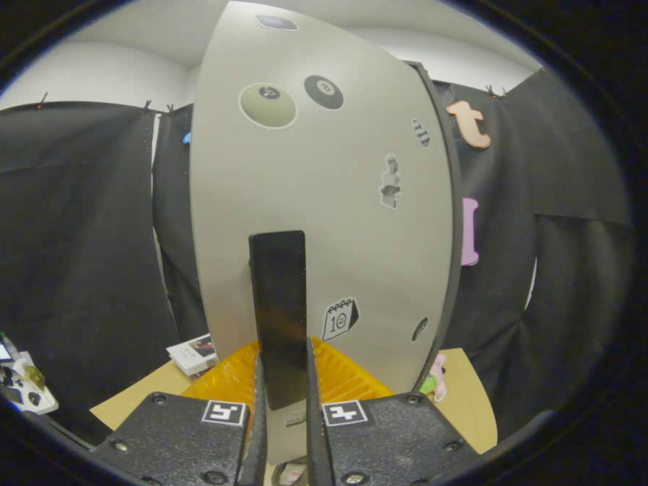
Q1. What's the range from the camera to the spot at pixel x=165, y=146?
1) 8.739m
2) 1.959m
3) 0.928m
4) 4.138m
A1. 3)

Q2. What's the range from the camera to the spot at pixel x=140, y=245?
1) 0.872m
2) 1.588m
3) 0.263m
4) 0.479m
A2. 1)

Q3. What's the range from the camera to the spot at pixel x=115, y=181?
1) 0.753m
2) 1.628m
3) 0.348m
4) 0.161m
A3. 1)

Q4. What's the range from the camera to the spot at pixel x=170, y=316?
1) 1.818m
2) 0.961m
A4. 2)

